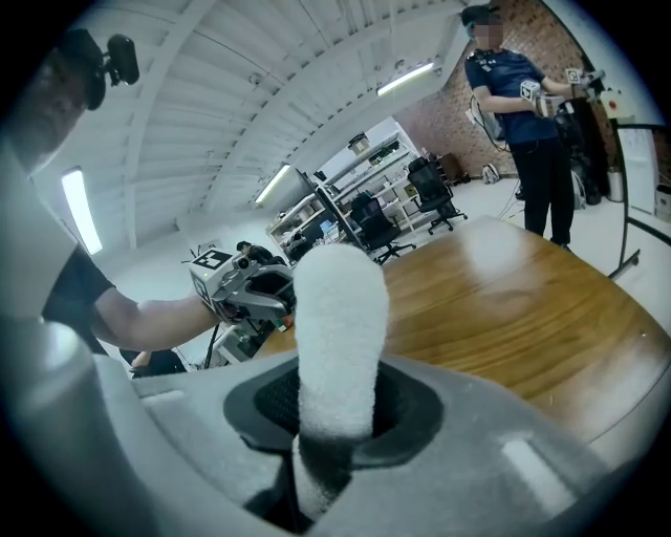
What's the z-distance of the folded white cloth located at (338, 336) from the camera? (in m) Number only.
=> 0.083
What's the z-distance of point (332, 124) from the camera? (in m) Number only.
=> 2.638
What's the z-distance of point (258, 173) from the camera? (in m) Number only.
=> 2.892
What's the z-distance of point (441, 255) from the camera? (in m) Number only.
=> 0.397
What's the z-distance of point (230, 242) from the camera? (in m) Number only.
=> 2.895
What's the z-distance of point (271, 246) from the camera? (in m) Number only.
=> 3.860
